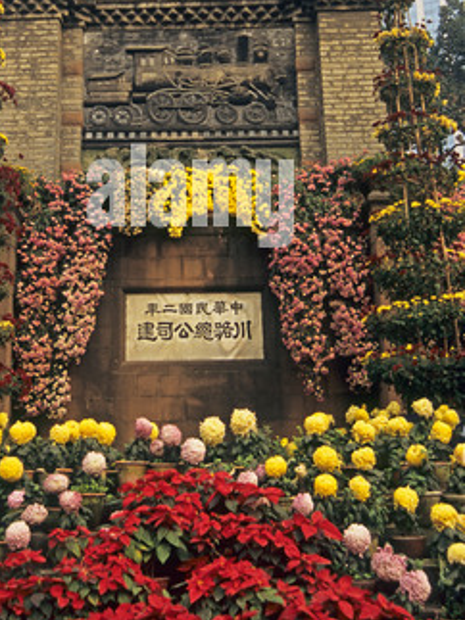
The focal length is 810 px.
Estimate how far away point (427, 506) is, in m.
5.930
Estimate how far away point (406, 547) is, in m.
5.586
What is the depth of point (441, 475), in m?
6.340
